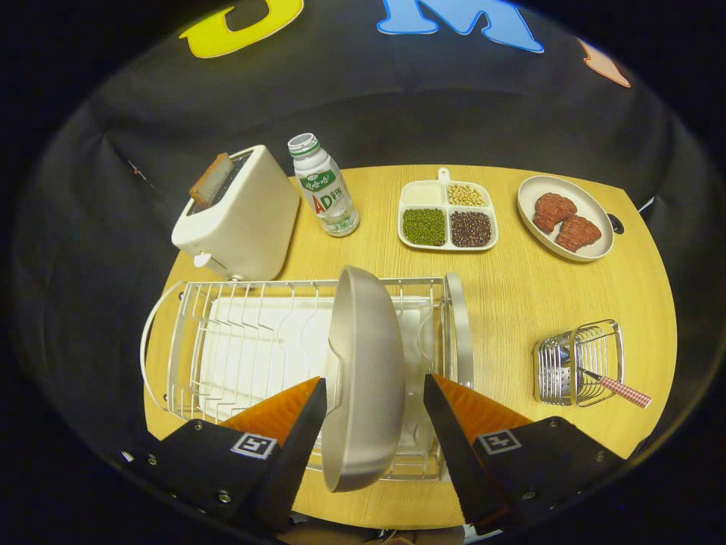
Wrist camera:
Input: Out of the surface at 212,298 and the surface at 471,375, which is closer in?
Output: The surface at 471,375, it seems.
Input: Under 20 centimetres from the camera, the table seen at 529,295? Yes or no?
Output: no
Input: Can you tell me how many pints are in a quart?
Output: Two pints
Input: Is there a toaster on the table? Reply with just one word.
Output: Yes
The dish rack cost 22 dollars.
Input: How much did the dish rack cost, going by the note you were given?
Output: The dish rack cost 22 dollars.
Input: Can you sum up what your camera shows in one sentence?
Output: My gripper is over a wooden table with a dish rack, a toaster, a bottle, some food and a small wire basket, and a pale bowl or plate is between my fingers.
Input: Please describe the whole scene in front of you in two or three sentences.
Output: A light wooden table with rounded edges stands against dark fabric, with colourful letter shapes along the top. On it are a white toaster with bread in it, a bottle, a divided dish of beans and grains, a plate with two reddish-brown pieces of food, and a wire basket holding a utensil. Closer to me, a pale dish is between my gripper's fingers above a white dish rack.
